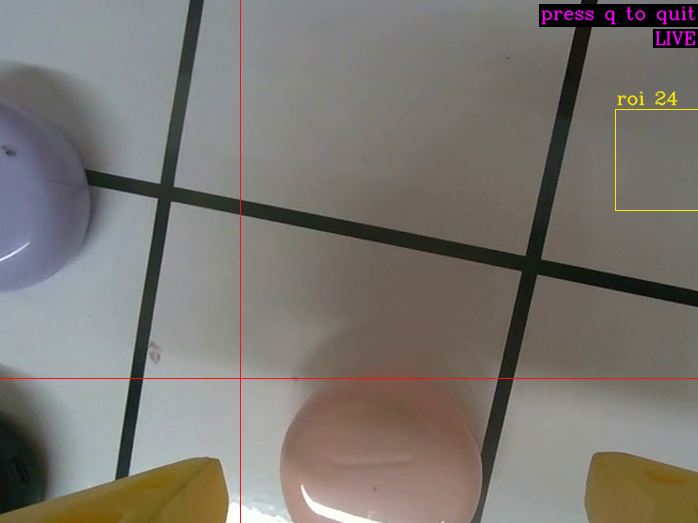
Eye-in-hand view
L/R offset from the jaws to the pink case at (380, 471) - left by 0.2 inches
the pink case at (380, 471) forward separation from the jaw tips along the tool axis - 0.6 inches
